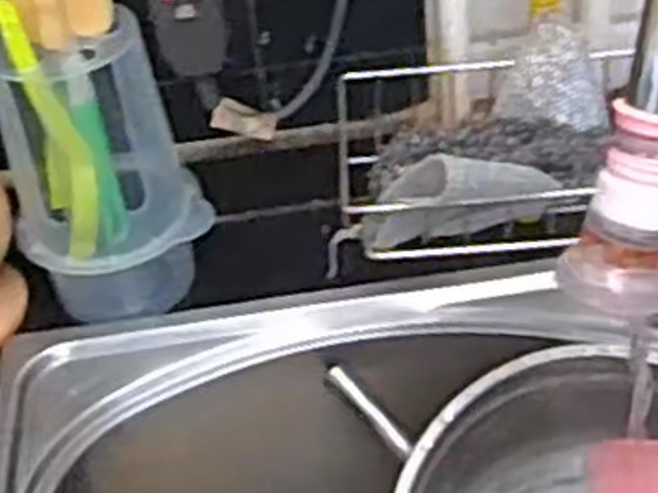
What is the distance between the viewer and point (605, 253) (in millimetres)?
425

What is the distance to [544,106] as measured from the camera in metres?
0.640

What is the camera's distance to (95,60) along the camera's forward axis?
2.221 ft

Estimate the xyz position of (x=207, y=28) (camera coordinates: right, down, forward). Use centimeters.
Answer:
(-7.1, -12.8, 69.5)

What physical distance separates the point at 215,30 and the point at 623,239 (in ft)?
1.140

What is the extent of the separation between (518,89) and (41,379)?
32.8cm

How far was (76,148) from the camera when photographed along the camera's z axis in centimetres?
68.8

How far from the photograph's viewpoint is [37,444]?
0.690 m

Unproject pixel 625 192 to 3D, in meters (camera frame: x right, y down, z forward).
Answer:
(0.104, -0.019, 0.417)

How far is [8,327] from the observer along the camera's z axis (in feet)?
2.507

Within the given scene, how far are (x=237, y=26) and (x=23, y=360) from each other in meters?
0.241

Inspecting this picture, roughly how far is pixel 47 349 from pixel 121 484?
0.118 metres

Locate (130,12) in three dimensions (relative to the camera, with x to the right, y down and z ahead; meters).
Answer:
(-0.114, -0.135, 0.683)

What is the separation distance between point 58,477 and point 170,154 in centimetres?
20.5

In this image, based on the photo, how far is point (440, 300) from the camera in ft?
2.370

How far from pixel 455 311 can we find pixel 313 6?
0.207 meters

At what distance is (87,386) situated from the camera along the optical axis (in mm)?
733

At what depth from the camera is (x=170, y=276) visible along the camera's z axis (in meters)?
0.781
